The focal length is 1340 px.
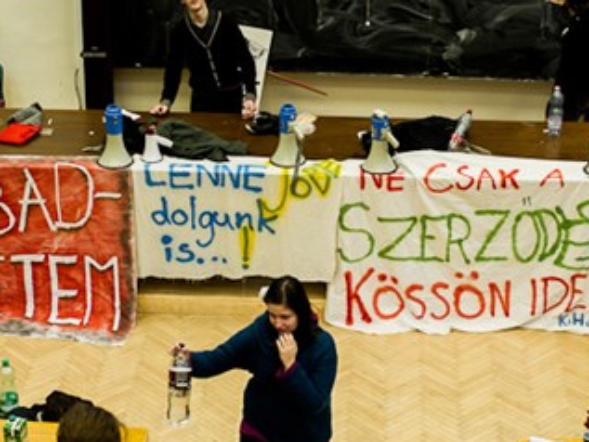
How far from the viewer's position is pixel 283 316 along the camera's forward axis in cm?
455

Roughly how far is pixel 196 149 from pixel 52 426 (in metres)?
2.35

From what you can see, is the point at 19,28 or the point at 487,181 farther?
the point at 19,28

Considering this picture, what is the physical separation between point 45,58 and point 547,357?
434cm

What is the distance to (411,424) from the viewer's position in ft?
21.0

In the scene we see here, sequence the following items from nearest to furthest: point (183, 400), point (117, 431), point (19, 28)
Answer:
1. point (117, 431)
2. point (183, 400)
3. point (19, 28)

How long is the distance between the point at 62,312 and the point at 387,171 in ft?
6.27

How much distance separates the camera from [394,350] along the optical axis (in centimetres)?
706

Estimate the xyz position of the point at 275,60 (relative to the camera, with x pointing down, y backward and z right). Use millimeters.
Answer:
(-1104, -9225, -126)

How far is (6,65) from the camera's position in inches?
374

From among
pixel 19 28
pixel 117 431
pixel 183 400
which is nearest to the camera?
pixel 117 431

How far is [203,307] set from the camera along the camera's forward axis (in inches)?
292

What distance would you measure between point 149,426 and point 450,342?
172 cm

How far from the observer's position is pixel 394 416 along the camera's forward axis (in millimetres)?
6462

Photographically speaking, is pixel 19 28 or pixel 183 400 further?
pixel 19 28

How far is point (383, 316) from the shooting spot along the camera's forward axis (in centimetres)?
725

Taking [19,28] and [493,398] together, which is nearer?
[493,398]

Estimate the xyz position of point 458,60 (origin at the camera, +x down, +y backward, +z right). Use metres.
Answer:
(-1.10, -9.13, 1.12)

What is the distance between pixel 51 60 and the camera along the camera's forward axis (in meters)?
9.46

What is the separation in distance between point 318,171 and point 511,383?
1.48 metres

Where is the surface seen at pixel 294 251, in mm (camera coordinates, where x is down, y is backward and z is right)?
(164, -7184, 1)

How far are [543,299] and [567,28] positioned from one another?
76.0 inches

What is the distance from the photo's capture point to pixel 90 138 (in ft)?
24.6
